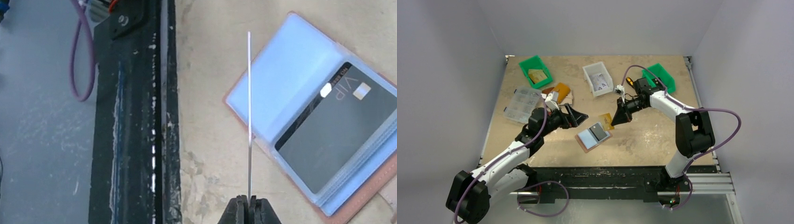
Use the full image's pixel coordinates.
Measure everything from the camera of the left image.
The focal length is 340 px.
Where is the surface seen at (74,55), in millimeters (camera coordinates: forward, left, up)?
(567, 187, 85)

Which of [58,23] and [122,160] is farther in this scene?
[58,23]

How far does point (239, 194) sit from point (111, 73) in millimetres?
265

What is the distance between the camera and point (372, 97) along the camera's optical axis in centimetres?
21.8

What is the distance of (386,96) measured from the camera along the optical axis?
8.30 inches

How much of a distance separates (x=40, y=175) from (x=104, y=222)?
18.6 centimetres

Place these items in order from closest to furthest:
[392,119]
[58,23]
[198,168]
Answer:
[392,119]
[198,168]
[58,23]

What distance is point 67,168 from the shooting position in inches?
19.30

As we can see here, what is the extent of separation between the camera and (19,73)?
2.332 feet

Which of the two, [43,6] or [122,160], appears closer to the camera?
[122,160]

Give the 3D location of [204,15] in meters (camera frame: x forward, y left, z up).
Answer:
(0.390, -0.008, 0.107)

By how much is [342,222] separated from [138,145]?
0.248m

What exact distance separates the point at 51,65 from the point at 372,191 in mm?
559

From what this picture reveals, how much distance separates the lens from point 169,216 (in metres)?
0.346

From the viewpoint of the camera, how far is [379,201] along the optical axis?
20.9 centimetres

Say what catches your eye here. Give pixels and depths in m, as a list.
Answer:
- dark grey card (341, 127): 0.228 m

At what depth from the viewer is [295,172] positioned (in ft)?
0.803

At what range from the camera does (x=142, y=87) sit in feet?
1.408
